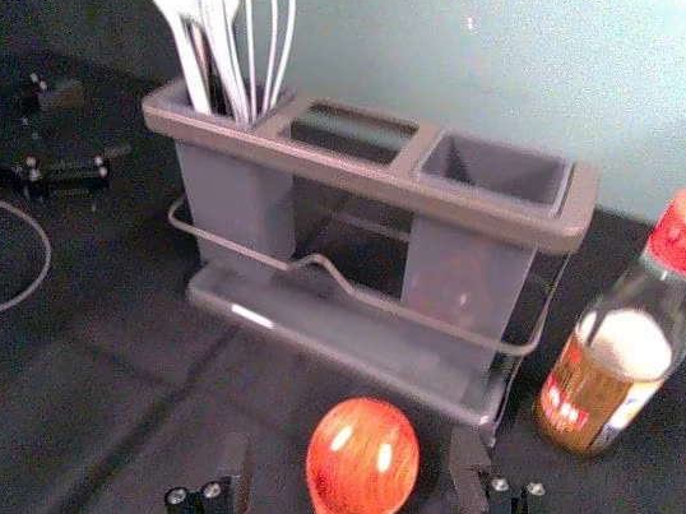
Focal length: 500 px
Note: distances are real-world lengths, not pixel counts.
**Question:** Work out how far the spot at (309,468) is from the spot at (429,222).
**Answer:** 152mm.

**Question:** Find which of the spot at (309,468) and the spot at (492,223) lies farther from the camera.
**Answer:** The spot at (309,468).

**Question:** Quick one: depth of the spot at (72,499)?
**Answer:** 278mm.

